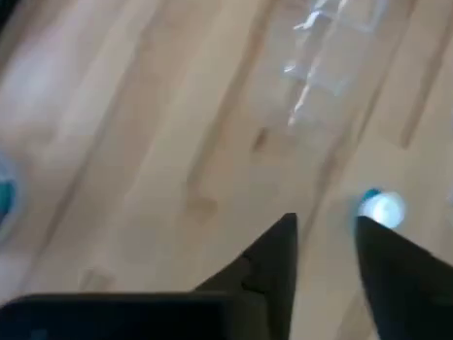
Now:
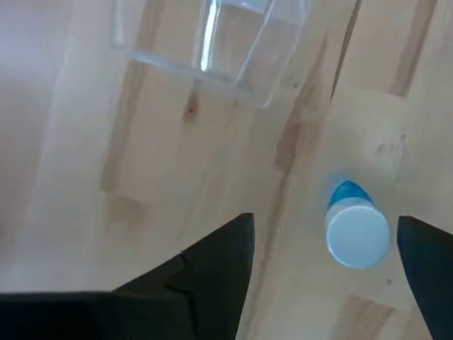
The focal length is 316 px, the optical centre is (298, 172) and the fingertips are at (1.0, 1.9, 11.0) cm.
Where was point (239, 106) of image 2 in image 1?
[295, 142]
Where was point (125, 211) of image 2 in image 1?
[200, 208]
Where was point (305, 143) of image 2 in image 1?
[337, 173]
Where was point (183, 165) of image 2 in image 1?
[248, 180]
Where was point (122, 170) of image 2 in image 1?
[204, 176]
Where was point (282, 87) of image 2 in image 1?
[324, 133]
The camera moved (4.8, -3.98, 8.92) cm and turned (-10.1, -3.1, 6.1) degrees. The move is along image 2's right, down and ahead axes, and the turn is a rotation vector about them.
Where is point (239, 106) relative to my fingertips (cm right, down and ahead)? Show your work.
Match in image 1: (295, 142)
Lens distortion: small
With the camera's turn undone = (295, 142) rotated by (10.1, 3.1, -6.1) degrees = (306, 84)
Parallax in x = 306 − 239 = 67 px
Pixels from centre = 306 − 298 = 8 px
Depth = (focal length × move right − pixels from centre × move ahead) ÷ parallax = (316 × 4.8 − 8 × 8.92) ÷ 67 = (1516.8 − 71.36) ÷ 67 = 1445.44 ÷ 67 = 21.6 cm
Right of the camera = (x − centre x) × depth ÷ focal length = (239 − 298) × 21.6 ÷ 316 = -4.0 cm
Down from the camera = (y − centre y) × depth ÷ focal length = (106 − 172) × 21.6 ÷ 316 = -4.5 cm
From the fingertips = (right, down, depth) − fingertips = (-4.0, -4.5, 21.6) − (1.0, 1.9, 11.0) = (-5.0, -6.4, 10.6) cm
Would the fingertips close on that exact spot? no
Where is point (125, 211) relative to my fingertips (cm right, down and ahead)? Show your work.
Match in image 1: (200, 208)
Lens distortion: small
With the camera's turn undone = (200, 208) rotated by (10.1, 3.1, -6.1) degrees = (220, 161)
Parallax in x = 220 − 125 = 95 px
Pixels from centre = 220 − 298 = -78 px
Depth = (focal length × move right − pixels from centre × move ahead) ÷ parallax = (316 × 4.8 − (-78) × 8.92) ÷ 95 = (1516.8 − (-695.76)) ÷ 95 = 2212.56 ÷ 95 = 23.3 cm
Right of the camera = (x − centre x) × depth ÷ focal length = (125 − 298) × 23.3 ÷ 316 = -12.8 cm
Down from the camera = (y − centre y) × depth ÷ focal length = (211 − 172) × 23.3 ÷ 316 = 2.9 cm
From the fingertips = (right, down, depth) − fingertips = (-12.8, 2.9, 23.3) − (1.0, 1.9, 11.0) = (-13.8, 1.0, 12.3) cm
Would the fingertips close on that exact spot? no
